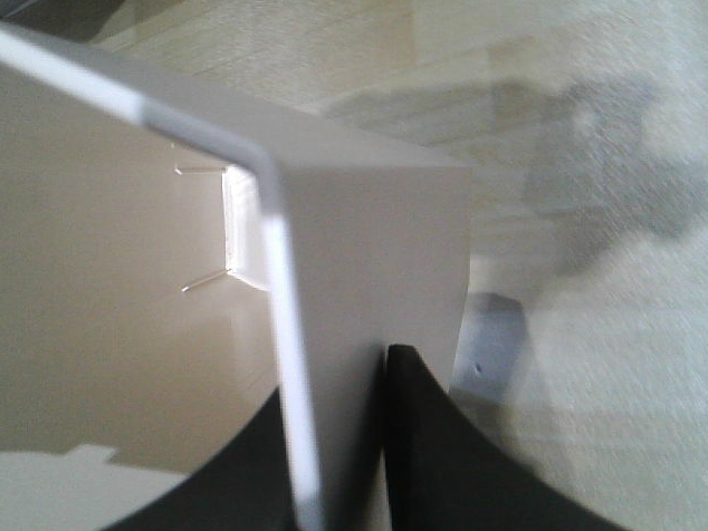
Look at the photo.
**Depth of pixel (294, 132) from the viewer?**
99 millimetres.

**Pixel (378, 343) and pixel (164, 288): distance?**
554 millimetres.

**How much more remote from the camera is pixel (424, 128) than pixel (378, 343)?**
603 millimetres.

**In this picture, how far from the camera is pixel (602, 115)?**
634 millimetres.

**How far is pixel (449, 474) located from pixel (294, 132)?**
62 millimetres.

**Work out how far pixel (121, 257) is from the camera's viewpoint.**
571 millimetres.

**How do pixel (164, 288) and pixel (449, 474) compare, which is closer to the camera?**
Pixel (449, 474).

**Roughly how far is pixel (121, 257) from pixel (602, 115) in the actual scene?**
553 millimetres.

